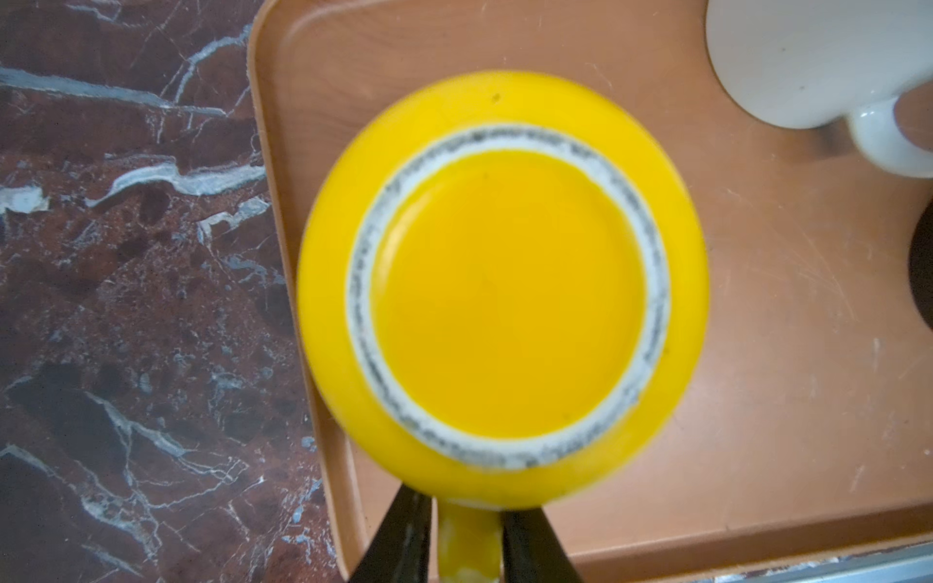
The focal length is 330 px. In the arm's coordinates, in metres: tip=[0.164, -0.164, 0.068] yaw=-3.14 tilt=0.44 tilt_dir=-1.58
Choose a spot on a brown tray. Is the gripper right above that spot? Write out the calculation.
Brown tray: pixel (757, 353)
Going straight down, the gripper lands at: (462, 479)
Error right in the image ≈ 0.139 m
Error up in the image ≈ 0.021 m
Image right, in the arm's axes = (cos(yaw), sin(yaw)) = (cos(-3.14), sin(-3.14)) = (-1.000, -0.002)
Image up, in the arm's axes = (-sin(yaw), cos(yaw)) = (0.002, -1.000)
Move = error right × image right + error up × image up = 0.139 × (-1.000, -0.002) + 0.021 × (0.002, -1.000) = (-0.139, -0.021) m
Target = tip + move = (0.164, -0.164) + (-0.139, -0.021) = (0.025, -0.185) m
Distance to move = √((-0.139)² + (-0.021)²) = 0.141 m
Lined up (within 0.02 m)? 0.141 ≥ 0.02, so no
